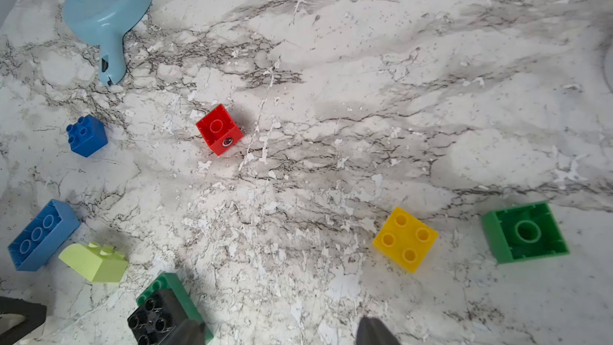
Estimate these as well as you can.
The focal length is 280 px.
Tell me how far it is between the red brick at column 220, row 130 and the upturned green square brick at column 525, row 231.
approximately 240 millimeters
Tell me how far it is between the black brick at column 150, row 322 and the pale blue scoop at column 109, row 11.
approximately 351 millimeters
Tell me how far it is between the yellow square brick at column 406, row 238 and the dark blue square brick at column 86, row 136.
approximately 328 millimeters
Find the true width of the red brick at column 220, row 130.
approximately 32 millimeters
Which one's further back, the dark blue square brick at column 86, row 136 or the black brick at column 150, row 322?
the dark blue square brick
